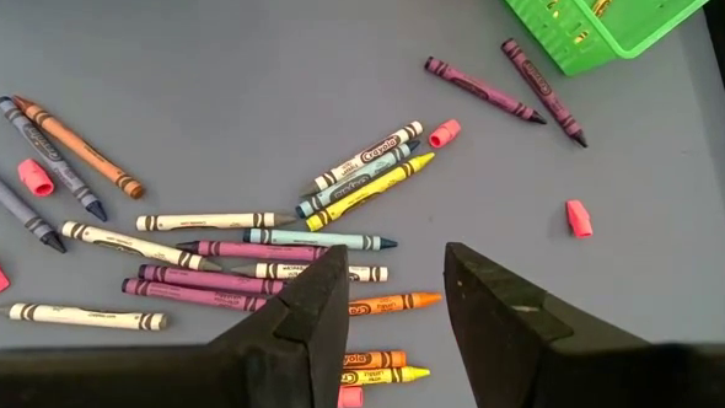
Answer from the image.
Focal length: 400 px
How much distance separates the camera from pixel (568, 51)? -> 26.3cm
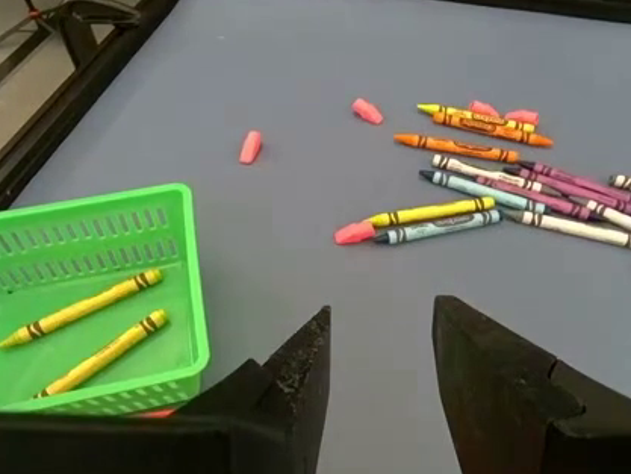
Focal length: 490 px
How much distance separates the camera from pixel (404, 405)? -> 25.3cm
